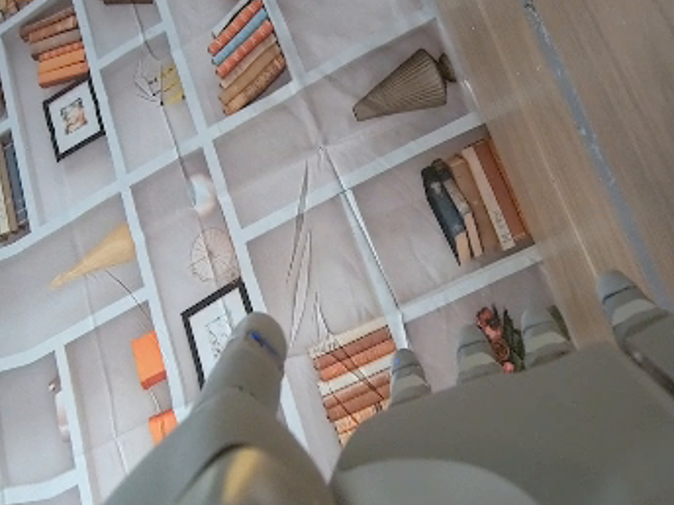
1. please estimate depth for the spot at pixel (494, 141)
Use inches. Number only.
20.2
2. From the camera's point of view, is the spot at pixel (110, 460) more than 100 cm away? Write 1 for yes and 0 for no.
0
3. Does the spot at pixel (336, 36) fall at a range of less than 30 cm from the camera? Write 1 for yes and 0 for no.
0
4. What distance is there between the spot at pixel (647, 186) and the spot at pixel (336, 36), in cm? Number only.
49.2
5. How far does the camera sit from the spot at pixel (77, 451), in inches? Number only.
24.4
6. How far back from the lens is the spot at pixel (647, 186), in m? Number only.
0.203
